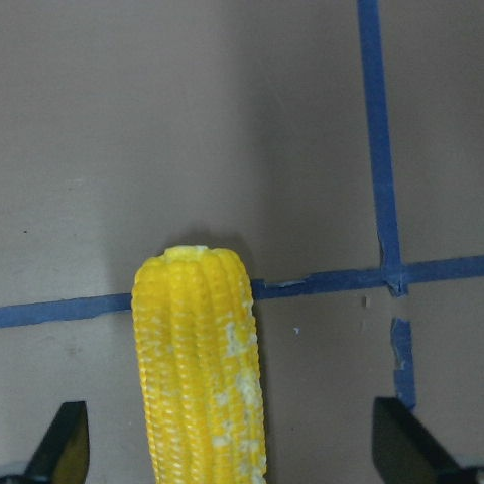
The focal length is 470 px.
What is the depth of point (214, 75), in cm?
22.0
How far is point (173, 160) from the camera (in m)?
0.222
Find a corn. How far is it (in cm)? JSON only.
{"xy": [195, 330], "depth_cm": 17.9}
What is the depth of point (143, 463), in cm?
23.0
